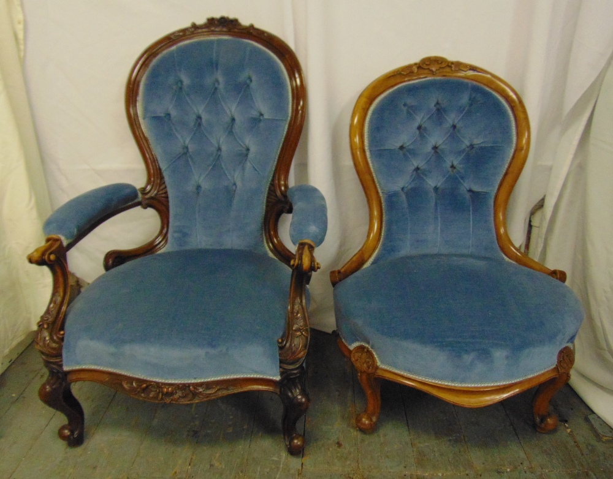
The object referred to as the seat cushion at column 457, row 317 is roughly 0.53 m long.
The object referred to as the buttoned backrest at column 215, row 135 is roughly 0.55 m long.
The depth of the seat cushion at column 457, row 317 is 1.35 m.
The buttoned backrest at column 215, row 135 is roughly 0.36 m across.
